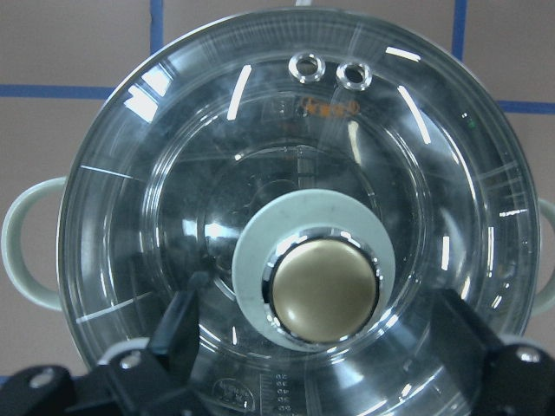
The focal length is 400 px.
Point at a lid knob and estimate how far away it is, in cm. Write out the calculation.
Location: (325, 290)
Edge pixels: (276, 314), (372, 266)
Span in pixels = √((372 − 276)² + (314 − 266)²) = 107 px
Physical span ≈ 3.4 cm
Distance = focal length × physical span / span in pixels = 400 × 3.4 / 107 = 12.7 cm
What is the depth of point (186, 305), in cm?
13.2
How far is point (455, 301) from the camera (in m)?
0.132
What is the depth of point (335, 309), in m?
0.125
